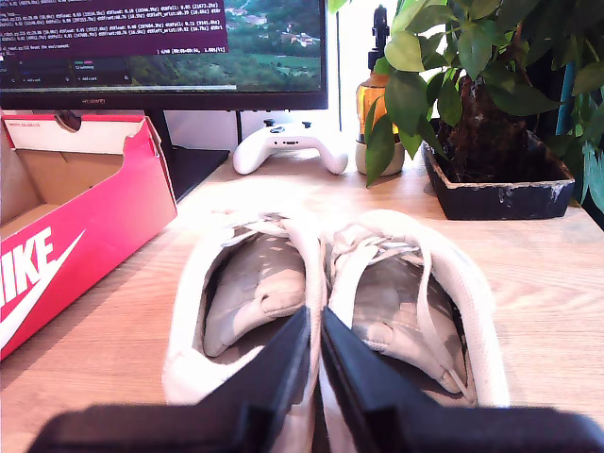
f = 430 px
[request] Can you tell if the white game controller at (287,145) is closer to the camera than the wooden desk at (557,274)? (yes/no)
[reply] no
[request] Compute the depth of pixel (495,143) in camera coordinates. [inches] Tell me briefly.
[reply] The camera depth at pixel (495,143) is 18.3 in.
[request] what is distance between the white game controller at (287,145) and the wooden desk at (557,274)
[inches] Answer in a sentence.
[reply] The wooden desk at (557,274) lies at a distance from the white game controller at (287,145) of about 14.0 in.
